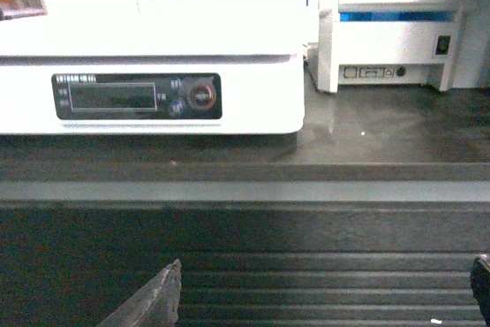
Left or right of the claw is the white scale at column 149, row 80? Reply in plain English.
That's left.
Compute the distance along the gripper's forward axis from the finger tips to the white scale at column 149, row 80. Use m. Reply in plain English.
That'd be 0.205 m.
